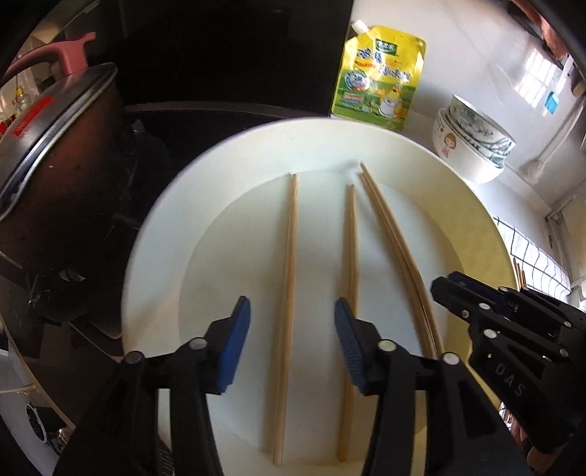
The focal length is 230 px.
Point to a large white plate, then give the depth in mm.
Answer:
(161, 234), 122 mm

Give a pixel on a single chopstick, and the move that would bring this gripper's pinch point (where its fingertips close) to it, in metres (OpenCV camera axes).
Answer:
[289,256], offset (-0.002, -0.026, 0.035)

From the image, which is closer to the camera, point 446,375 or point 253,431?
point 446,375

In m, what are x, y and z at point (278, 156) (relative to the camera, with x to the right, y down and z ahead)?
(-0.012, -0.076, 0.181)

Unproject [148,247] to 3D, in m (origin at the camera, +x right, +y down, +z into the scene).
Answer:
(-0.083, 0.001, 0.110)

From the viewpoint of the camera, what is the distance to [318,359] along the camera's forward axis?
0.138m

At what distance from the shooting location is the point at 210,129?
0.888ft

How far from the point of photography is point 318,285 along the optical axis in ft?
0.529

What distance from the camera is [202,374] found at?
6.5cm

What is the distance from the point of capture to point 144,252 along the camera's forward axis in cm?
10.7

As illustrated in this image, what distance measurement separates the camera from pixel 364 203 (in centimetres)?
19.7

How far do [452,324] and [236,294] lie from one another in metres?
0.186

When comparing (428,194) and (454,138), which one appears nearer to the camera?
(428,194)

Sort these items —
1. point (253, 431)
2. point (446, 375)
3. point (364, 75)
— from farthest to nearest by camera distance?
point (364, 75) > point (253, 431) > point (446, 375)

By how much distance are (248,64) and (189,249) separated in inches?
10.28

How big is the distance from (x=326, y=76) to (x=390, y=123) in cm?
13.6

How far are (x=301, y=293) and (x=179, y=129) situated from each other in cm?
29.1

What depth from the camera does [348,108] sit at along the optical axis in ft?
0.972

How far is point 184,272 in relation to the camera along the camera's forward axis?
0.155 metres
